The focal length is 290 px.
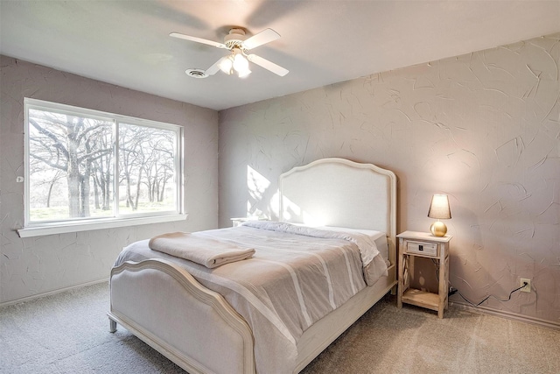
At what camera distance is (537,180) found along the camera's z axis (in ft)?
7.84

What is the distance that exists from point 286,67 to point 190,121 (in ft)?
6.72

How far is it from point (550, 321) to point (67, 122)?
500cm

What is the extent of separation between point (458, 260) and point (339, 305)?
1498 millimetres

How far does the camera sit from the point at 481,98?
8.57 feet

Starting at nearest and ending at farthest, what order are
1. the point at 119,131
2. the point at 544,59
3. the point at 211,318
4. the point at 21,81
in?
the point at 211,318, the point at 544,59, the point at 21,81, the point at 119,131

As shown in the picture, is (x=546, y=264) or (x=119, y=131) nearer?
(x=546, y=264)

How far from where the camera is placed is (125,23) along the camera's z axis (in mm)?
2160

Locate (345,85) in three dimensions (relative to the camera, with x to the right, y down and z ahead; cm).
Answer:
(77, -119, 341)

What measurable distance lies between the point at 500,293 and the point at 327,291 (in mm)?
1769

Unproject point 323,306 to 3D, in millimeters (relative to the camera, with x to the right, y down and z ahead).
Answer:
(273, 749, 1830)

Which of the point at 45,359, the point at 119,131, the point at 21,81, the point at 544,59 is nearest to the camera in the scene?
the point at 45,359

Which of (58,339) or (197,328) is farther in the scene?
(58,339)

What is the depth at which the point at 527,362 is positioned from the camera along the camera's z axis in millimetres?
1922

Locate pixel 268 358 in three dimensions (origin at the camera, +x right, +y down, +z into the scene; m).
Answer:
(-0.06, 0.82, 1.40)

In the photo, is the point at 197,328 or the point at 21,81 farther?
the point at 21,81

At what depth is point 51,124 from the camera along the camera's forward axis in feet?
10.3

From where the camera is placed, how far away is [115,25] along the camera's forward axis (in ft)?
7.21

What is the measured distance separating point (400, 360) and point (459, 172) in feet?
5.75

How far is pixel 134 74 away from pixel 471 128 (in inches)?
136

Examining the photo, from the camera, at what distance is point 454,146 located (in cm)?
274

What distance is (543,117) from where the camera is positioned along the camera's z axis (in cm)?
236

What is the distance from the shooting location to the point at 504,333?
228 cm
